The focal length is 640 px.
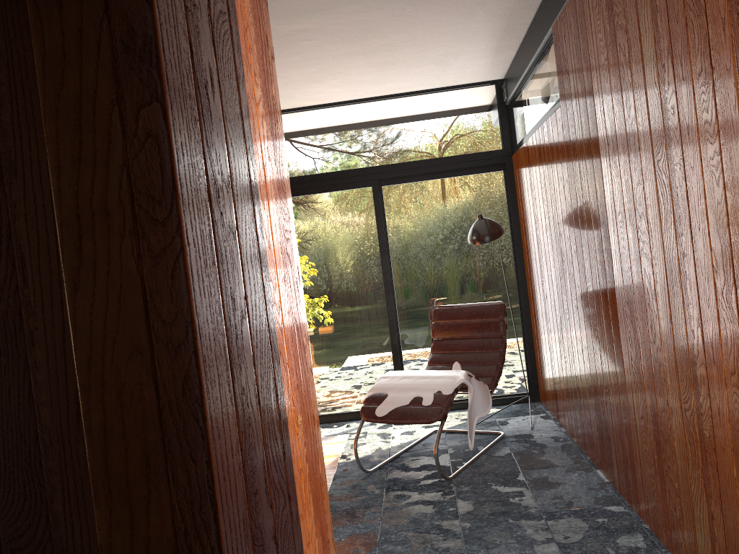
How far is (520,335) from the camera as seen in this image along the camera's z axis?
16.9 ft

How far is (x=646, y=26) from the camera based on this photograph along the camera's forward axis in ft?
6.95

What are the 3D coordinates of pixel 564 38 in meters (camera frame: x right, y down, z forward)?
(0.96, -1.17, 3.13)

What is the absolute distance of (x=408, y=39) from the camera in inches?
152

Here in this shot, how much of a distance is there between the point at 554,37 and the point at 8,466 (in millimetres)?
3084

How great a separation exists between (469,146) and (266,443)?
4.40m

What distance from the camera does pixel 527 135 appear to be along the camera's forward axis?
4458mm

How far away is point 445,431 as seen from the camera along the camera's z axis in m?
4.55

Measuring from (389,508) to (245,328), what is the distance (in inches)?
102

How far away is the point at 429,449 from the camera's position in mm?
4195

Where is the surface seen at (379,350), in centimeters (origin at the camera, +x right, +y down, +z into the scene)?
(8, 60, 520)

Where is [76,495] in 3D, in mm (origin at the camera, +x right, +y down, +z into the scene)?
(-638, 475, 1392)

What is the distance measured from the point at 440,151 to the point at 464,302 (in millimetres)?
1226

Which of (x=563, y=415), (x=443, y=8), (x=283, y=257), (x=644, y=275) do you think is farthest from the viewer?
(x=563, y=415)

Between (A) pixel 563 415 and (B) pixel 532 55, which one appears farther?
(A) pixel 563 415

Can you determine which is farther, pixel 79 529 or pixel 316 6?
pixel 316 6

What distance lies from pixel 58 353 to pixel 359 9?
8.40 ft

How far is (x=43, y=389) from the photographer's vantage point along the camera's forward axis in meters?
1.39

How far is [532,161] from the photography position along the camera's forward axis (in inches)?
169

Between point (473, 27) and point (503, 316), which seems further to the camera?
point (503, 316)

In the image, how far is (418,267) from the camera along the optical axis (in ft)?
17.1

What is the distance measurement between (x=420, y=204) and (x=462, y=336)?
1205 mm

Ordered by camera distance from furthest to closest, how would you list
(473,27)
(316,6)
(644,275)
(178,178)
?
(473,27)
(316,6)
(644,275)
(178,178)
